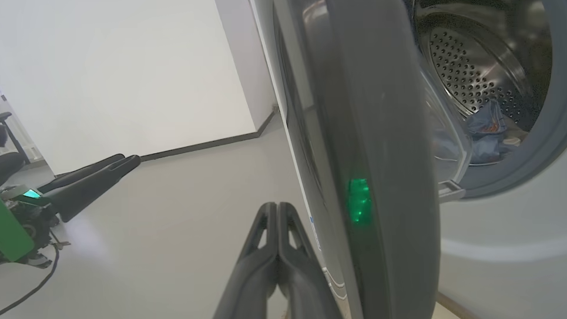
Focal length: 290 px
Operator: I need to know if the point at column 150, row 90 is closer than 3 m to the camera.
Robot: yes
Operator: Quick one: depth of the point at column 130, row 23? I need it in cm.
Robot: It's about 161.1 cm away.
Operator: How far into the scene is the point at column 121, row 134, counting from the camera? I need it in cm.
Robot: The camera is 190.0 cm from the point at column 121, row 134.
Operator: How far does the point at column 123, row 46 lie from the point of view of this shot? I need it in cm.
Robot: Its depth is about 166.0 cm.
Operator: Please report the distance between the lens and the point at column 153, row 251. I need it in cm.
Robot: Its depth is about 105.2 cm.
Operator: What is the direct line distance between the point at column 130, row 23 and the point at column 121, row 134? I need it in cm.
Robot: roughly 70.0 cm
